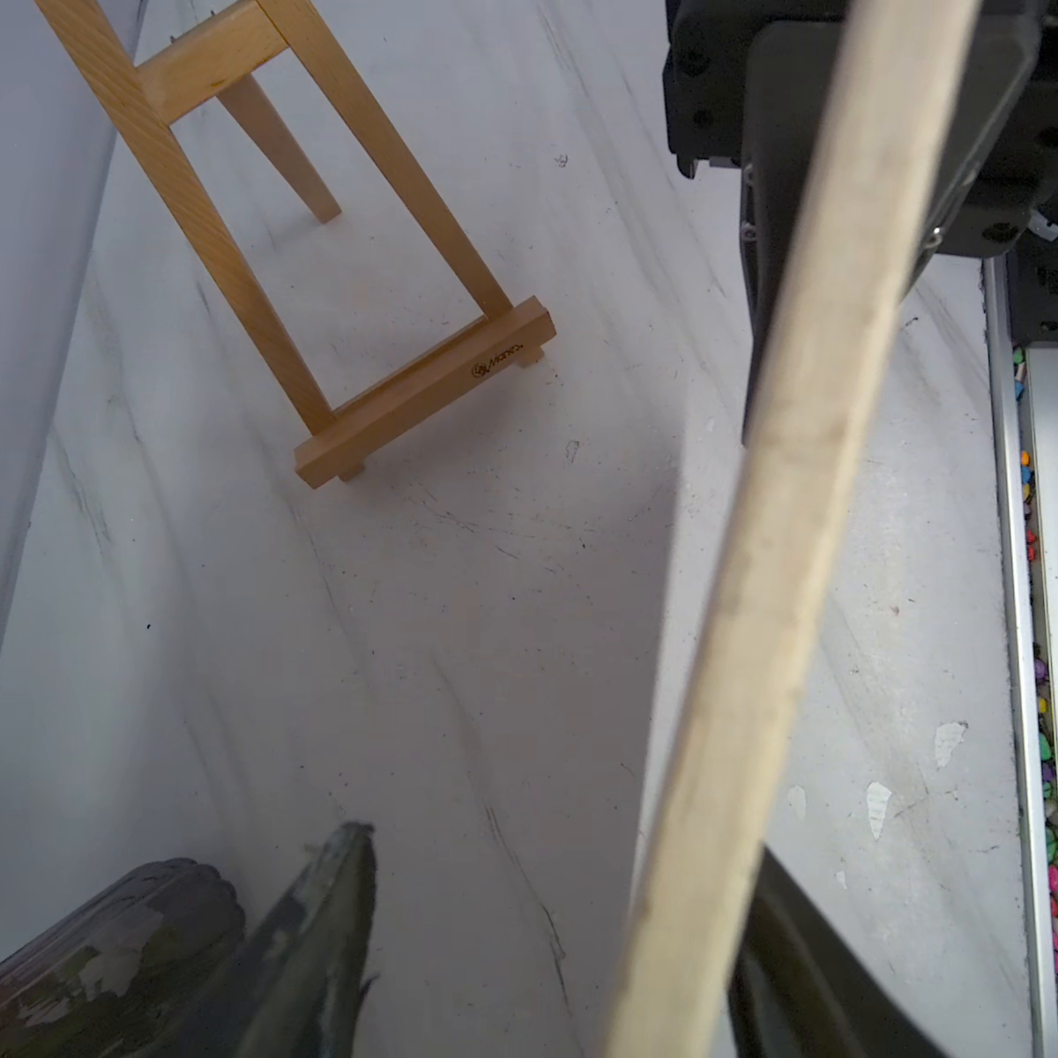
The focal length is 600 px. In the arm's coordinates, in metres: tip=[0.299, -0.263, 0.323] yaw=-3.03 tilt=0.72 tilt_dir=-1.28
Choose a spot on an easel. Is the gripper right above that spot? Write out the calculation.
Easel: at (209, 63)
Going straight down, the gripper lands at: (627, 718)
Error right in the image ~ -0.165 m
Error up in the image ~ 0.272 m
Image right, in the arm's axes = (cos(yaw), sin(yaw)) = (cos(-3.03), sin(-3.03)) = (-0.994, -0.111)
Image up, in the arm's axes = (-sin(yaw), cos(yaw)) = (0.111, -0.994)
Move = error right * image right + error up * image up = -0.165 * (-0.994, -0.111) + 0.272 * (0.111, -0.994) = (0.194, -0.252) m
Goal = tip + move = (0.299, -0.263) + (0.194, -0.252) = (0.493, -0.515) m
Length of the move = sqrt(0.194**2 + (-0.252)**2) = 0.318 m
Lined up (within 0.02 m)? 0.318 >= 0.02, so no
